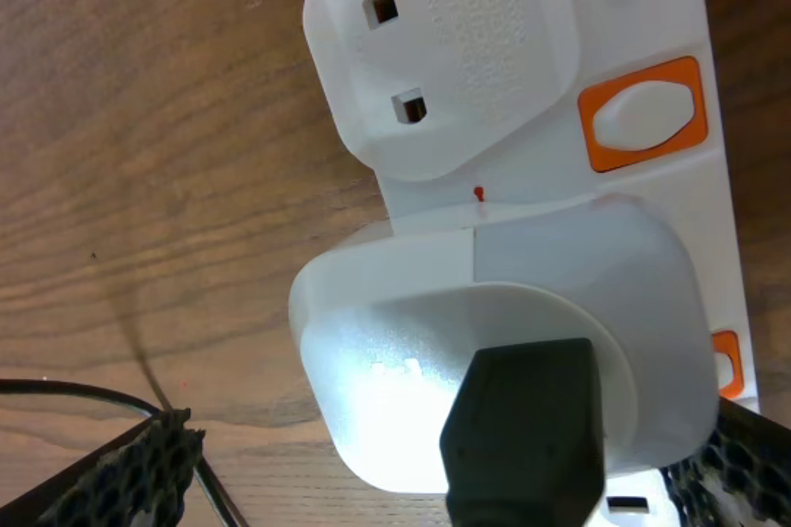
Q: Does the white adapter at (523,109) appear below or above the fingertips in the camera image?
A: above
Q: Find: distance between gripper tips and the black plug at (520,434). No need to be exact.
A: approximately 0.05 m
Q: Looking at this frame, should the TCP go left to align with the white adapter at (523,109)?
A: nope
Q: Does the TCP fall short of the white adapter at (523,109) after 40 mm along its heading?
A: nope
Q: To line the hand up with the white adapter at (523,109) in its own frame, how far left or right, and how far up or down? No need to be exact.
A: 0.02 m to the right, 0.06 m up
